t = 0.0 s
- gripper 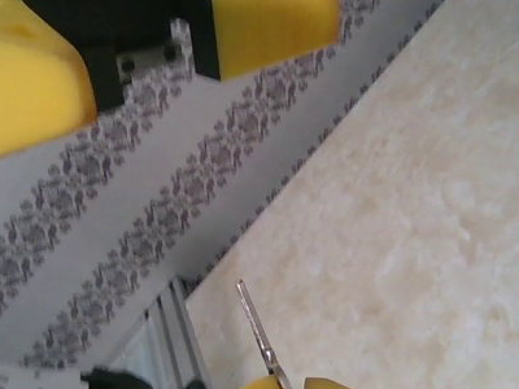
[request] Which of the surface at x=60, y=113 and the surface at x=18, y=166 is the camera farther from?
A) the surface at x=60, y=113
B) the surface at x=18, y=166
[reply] B
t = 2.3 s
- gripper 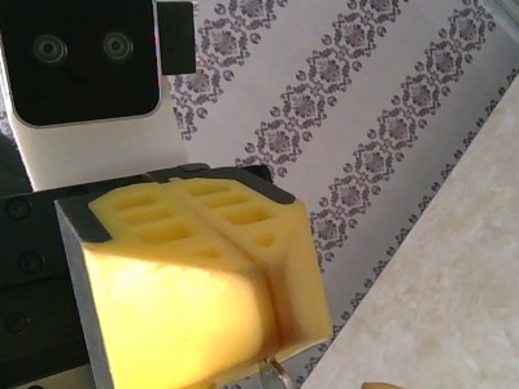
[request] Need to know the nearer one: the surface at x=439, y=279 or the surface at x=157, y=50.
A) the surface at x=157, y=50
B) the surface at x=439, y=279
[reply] A
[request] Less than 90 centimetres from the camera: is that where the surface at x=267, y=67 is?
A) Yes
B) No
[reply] A
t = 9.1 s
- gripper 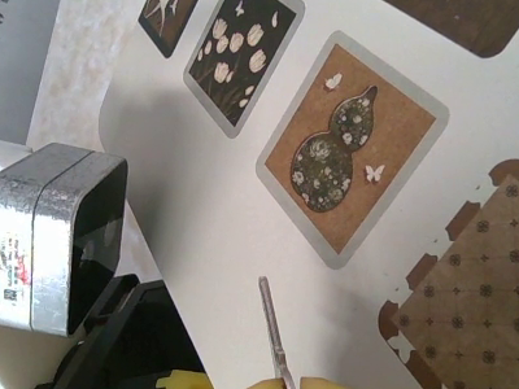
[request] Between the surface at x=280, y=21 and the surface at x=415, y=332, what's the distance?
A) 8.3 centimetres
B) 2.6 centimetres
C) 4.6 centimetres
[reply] A
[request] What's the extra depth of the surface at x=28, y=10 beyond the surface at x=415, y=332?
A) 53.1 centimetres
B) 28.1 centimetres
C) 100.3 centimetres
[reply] A
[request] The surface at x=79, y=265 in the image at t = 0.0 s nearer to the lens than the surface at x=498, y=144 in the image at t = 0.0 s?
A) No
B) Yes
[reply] A
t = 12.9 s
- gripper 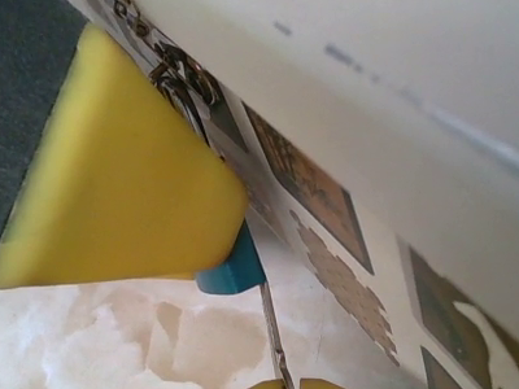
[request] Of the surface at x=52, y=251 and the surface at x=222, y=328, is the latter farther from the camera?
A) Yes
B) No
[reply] A
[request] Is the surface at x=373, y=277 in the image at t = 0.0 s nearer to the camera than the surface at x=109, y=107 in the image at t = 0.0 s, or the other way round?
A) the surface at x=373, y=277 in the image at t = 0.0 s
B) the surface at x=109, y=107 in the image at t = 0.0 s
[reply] B
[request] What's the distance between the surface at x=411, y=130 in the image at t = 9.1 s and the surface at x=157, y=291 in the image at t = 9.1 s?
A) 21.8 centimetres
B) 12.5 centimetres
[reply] B
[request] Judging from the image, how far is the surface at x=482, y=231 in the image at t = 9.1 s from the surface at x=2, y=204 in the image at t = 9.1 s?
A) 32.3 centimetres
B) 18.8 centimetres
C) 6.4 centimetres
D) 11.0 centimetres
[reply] D
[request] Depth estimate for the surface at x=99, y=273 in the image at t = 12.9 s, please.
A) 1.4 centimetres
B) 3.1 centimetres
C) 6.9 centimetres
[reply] C
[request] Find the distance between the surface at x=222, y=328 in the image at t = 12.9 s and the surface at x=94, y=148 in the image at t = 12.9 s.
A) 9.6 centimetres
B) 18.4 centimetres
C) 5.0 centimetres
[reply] A
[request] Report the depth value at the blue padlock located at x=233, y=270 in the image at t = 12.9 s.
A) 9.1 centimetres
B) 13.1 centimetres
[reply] A
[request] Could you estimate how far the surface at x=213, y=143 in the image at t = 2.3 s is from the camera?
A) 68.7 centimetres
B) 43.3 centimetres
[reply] A
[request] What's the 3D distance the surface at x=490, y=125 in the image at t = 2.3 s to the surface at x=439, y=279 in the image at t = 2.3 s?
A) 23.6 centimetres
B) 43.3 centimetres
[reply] A
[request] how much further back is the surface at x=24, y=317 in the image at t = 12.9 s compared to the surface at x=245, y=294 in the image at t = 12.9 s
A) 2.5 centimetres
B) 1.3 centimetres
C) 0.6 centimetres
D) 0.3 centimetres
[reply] A
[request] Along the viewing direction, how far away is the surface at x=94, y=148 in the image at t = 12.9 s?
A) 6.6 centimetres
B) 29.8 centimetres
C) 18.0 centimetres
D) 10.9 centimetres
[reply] A
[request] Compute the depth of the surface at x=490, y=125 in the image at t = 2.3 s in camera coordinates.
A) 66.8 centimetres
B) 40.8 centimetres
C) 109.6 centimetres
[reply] A
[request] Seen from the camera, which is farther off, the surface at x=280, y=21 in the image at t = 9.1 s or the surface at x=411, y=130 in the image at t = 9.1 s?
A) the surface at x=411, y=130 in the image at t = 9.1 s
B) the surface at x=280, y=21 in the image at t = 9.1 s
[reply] B
